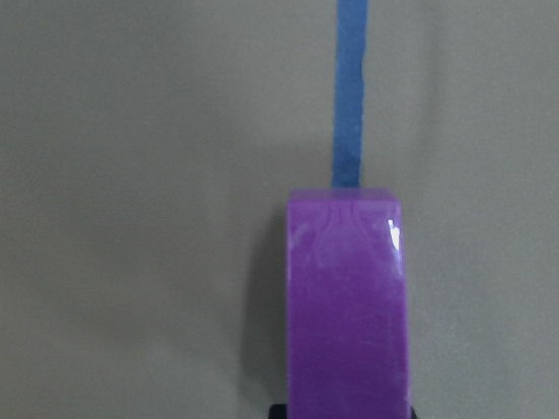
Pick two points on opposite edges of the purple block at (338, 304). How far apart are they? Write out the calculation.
Physical span ≈ 3.1 cm
Endpoints: (289, 305), (405, 303)
Span in pixels = √((405 - 289)² + (305 - 303)²) = 116 px
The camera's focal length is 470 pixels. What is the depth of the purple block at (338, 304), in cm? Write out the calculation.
Depth = focal length × physical span / span in pixels = 470 × 3.1 / 116 = 12.6 cm
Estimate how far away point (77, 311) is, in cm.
16.2
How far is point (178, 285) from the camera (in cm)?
16.2
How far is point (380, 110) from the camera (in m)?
0.157
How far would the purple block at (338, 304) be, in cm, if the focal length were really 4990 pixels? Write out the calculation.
Depth = focal length × physical span / span in pixels = 4990 × 3.1 / 116 = 133.4 cm
